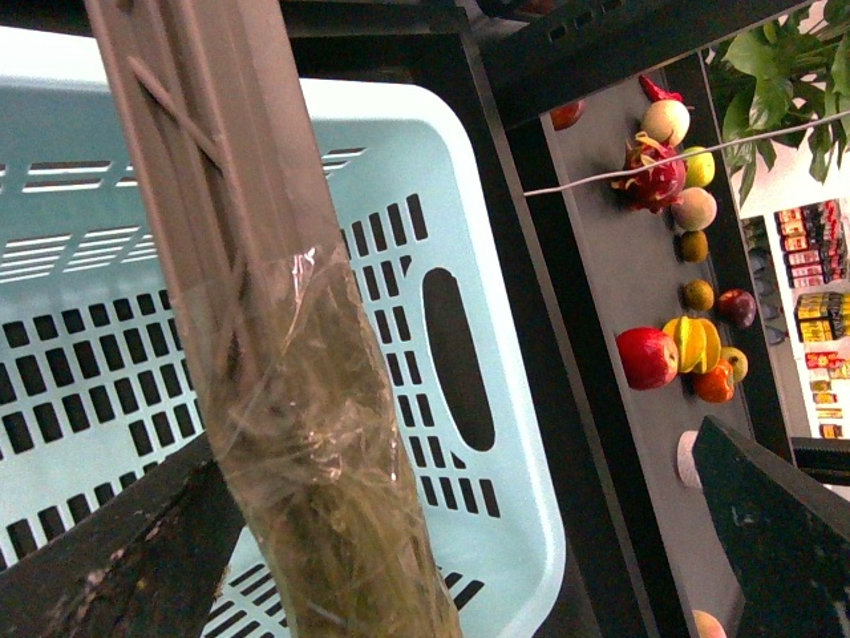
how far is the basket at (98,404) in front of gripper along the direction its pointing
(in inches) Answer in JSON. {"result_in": 6.7}
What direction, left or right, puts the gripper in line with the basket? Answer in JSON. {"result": "left"}
